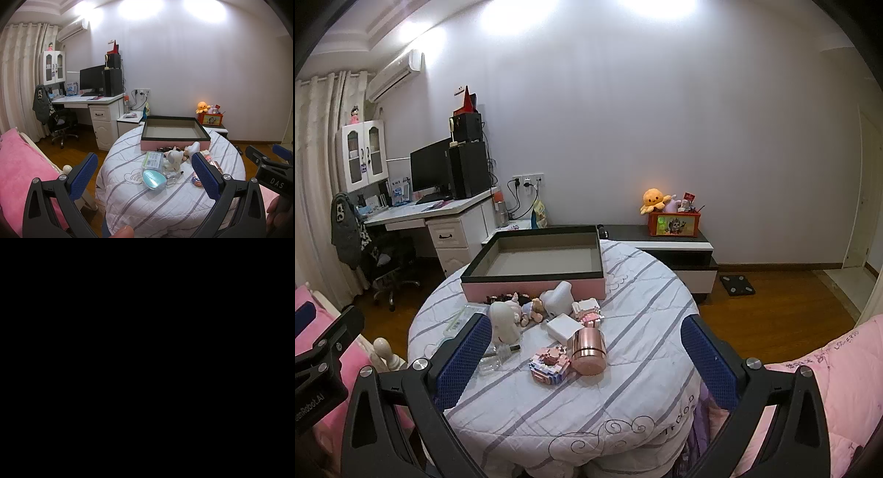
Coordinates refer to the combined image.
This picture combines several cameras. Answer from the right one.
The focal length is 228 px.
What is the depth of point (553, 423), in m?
0.202
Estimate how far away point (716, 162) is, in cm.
131.7
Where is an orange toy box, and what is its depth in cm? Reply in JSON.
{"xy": [674, 224], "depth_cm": 135.2}
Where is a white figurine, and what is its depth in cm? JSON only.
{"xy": [503, 321], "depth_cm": 30.2}
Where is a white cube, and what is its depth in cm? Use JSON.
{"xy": [564, 328], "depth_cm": 32.7}
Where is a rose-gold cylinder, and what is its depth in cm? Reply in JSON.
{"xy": [589, 349], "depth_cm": 26.7}
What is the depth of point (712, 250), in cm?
121.5
